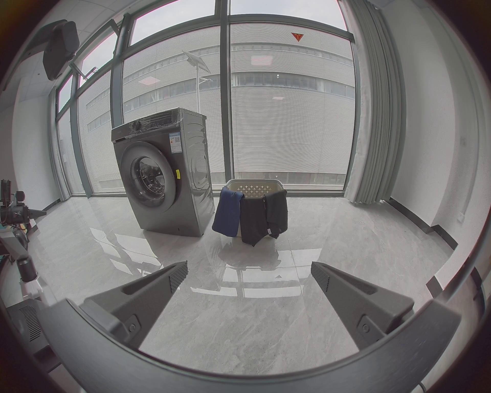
I need to know which of the grey washing machine and the basket is farther from the camera. Answer in a sentence.
Of the grey washing machine and the basket, the one with the larger depth is the basket.
Is the blue garment at pixel (227, 216)'s width under 3 inches? Yes or no?
no
Width across the black garment at pixel (253, 209), please. [inches] Tell me briefly.
The black garment at pixel (253, 209) measures 6.1 inches across.
Range to the blue garment at pixel (227, 216), in inches? Answer in a sentence.
The distance between the lens and the blue garment at pixel (227, 216) is 30.9 inches.
